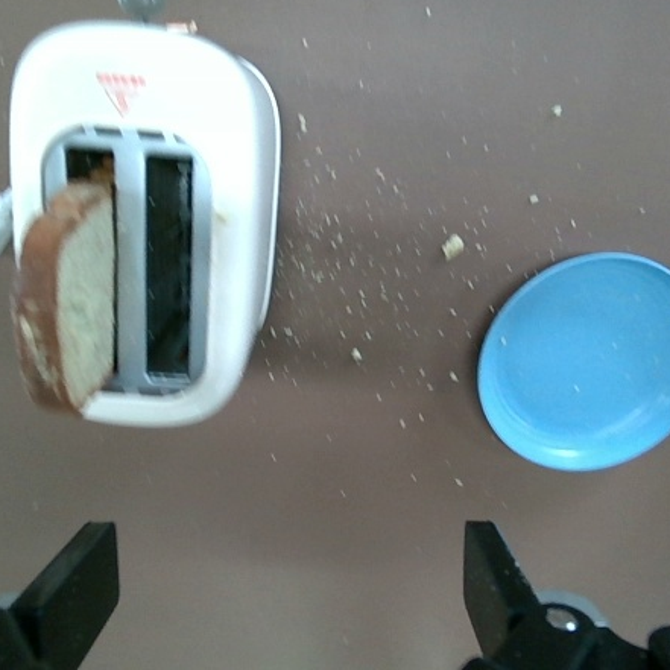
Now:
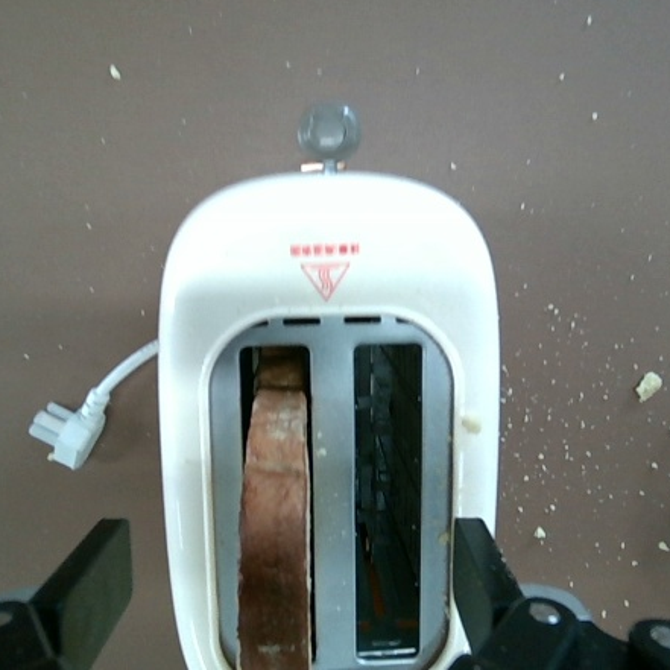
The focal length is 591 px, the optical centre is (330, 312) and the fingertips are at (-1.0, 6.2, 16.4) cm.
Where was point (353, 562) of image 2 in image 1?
[144, 310]
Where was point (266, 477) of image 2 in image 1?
[50, 218]
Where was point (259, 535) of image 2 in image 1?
[32, 243]
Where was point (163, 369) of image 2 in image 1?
[12, 157]
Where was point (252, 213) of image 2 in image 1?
[72, 47]
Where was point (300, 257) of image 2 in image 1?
[103, 82]
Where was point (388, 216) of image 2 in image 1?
[167, 60]
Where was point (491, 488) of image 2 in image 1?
[243, 270]
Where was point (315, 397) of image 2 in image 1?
[118, 189]
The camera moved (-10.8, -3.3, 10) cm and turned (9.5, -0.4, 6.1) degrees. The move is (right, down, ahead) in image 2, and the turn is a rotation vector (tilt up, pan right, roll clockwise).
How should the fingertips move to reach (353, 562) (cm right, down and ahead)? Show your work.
Same point in image 1: (144, 310)
Lens distortion: small
Corrected for the turn = (144, 310) rotated by (-9.5, 0.4, -6.1) degrees = (152, 429)
Disparity in x = 152 - 353 = -201 px
Pixels from centre = 152 - 330 = -178 px
Depth = (focal length * move right - pixels from centre * move ahead) / disparity = (591 * (-10.8) - (-178) * 10) / (-201) = (-6382.8 - (-1780)) / (-201) = -4602.8 / (-201) = 22.9 cm
Right of the camera = (x - centre x) * depth / focal length = (353 - 330) * 22.9 / 591 = 0.9 cm
Down from the camera = (y - centre y) * depth / focal length = (562 - 312) * 22.9 / 591 = 9.7 cm
Offset = (right, down, depth) - fingertips = (0.9, 9.7, 22.9) - (-1.0, 6.2, 16.4) = (1.9, 3.5, 6.5) cm
Would closing now pinch that exact spot? no
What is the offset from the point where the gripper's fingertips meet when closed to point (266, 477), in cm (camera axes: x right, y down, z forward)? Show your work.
Same point in image 1: (50, 218)
Lens distortion: small
Corrected for the turn = (50, 218) rotated by (-9.5, 0.4, -6.1) degrees = (54, 346)
Disparity in x = 54 - 266 = -212 px
Pixels from centre = 54 - 330 = -276 px
Depth = (focal length * move right - pixels from centre * move ahead) / disparity = (591 * (-10.8) - (-276) * 10) / (-212) = (-6382.8 - (-2760)) / (-212) = -3622.8 / (-212) = 17.1 cm
Right of the camera = (x - centre x) * depth / focal length = (266 - 330) * 17.1 / 591 = -1.9 cm
Down from the camera = (y - centre y) * depth / focal length = (477 - 312) * 17.1 / 591 = 4.8 cm
Offset = (right, down, depth) - fingertips = (-1.9, 4.8, 17.1) - (-1.0, 6.2, 16.4) = (-0.9, -1.4, 0.7) cm
Would closing now pinch that exact spot? maybe
